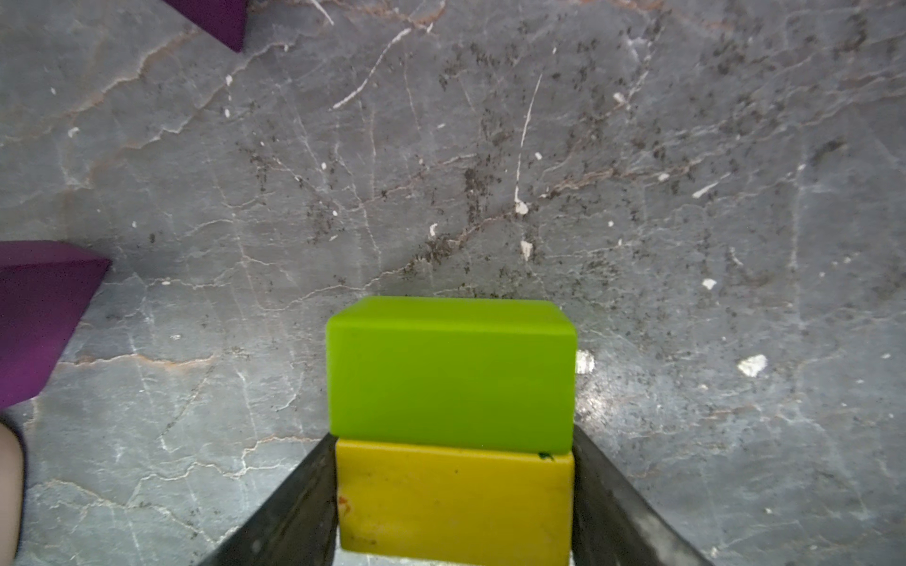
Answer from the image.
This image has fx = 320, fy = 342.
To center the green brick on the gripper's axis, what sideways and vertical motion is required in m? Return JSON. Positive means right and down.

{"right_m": -0.001, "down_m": -0.036}

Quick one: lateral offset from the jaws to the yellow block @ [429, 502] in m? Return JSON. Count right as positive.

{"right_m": -0.005}

